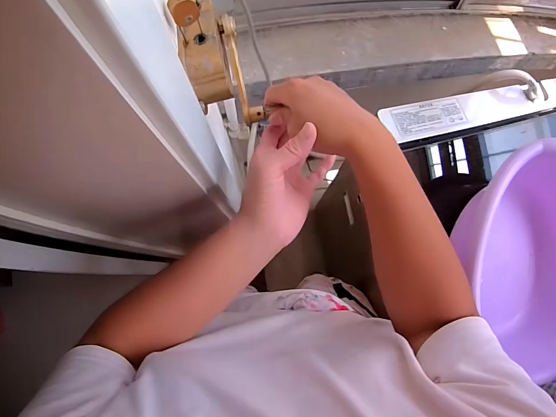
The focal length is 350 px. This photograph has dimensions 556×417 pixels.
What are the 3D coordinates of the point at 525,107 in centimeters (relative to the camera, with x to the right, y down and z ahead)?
(54.9, -19.1, 59.5)

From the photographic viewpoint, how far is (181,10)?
0.244 meters

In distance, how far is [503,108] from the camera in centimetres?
58.7

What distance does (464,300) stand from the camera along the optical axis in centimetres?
28.1

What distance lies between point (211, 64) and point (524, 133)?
1.446m

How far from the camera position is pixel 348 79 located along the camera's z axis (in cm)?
65.5

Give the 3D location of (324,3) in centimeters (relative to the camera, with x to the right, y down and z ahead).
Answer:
(10.0, -38.5, 57.8)

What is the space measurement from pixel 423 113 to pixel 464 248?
0.289m

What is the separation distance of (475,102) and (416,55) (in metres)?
0.158

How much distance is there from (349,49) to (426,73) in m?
0.208

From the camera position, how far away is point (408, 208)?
28.7 centimetres

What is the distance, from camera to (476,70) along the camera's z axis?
71.0 centimetres

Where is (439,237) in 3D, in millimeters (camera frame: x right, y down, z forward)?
(143, 29, 285)

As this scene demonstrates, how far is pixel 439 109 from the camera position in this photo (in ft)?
1.867

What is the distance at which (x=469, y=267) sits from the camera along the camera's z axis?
1.197ft

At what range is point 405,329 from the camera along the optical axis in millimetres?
300
